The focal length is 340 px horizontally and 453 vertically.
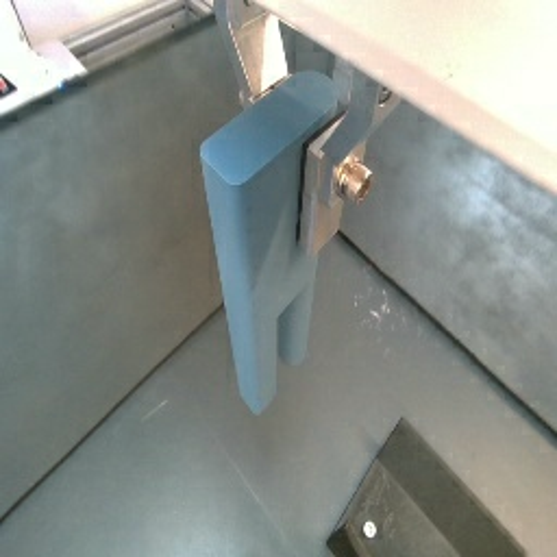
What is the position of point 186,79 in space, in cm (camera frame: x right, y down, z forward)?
(-9.1, -16.1, 36.0)

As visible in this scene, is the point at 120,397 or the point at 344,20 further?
the point at 120,397

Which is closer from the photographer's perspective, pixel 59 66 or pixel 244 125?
pixel 244 125

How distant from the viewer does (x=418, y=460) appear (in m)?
0.31

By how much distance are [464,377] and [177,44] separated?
41.5 cm

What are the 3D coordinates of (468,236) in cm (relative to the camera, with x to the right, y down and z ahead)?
(22.5, -3.8, 38.6)

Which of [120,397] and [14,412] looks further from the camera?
[120,397]

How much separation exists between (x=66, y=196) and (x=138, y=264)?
0.255 feet

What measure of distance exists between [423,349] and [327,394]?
0.12m

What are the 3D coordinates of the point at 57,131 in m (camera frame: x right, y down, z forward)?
(-0.191, -0.100, 0.300)

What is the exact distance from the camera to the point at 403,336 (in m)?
0.40

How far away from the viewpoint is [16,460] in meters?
0.30

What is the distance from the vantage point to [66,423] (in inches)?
12.48

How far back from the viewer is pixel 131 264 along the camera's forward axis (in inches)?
13.42

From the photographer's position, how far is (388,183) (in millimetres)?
429

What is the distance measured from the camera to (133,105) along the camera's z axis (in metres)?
0.33

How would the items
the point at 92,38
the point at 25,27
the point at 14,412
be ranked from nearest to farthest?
the point at 14,412
the point at 25,27
the point at 92,38

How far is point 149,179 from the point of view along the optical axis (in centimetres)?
34.6

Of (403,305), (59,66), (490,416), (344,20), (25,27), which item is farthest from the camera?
(25,27)

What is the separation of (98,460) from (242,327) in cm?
23.8

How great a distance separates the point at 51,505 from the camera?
30.5cm

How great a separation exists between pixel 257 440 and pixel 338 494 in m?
0.09

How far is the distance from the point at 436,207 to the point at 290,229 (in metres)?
0.32
